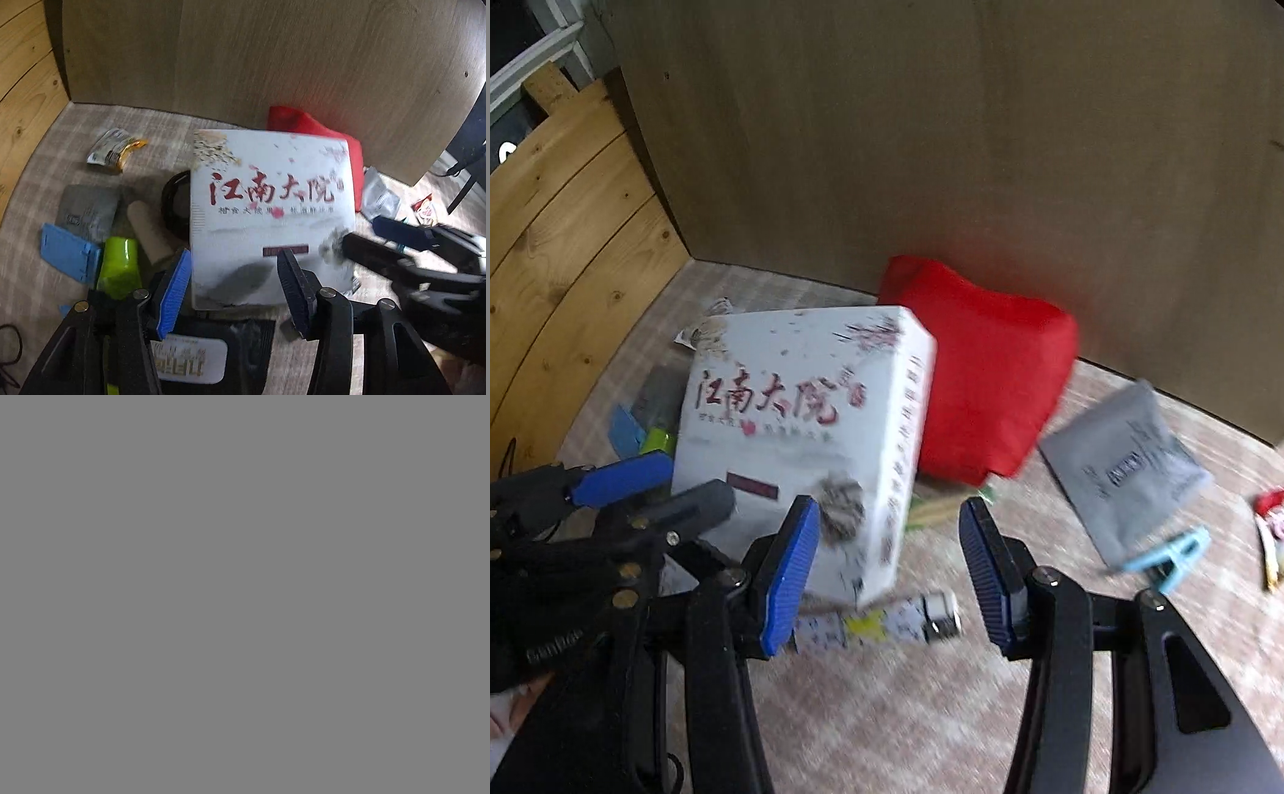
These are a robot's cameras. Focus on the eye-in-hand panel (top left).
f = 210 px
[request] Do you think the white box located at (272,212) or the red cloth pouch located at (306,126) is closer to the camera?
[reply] the white box
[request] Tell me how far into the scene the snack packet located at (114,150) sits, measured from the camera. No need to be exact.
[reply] 17 centimeters
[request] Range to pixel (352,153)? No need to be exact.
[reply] 19 centimeters
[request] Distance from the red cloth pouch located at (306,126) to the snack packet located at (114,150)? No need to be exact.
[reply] 18 centimeters
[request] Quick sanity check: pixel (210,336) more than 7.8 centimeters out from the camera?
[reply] yes
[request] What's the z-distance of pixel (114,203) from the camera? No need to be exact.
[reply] 15 centimeters
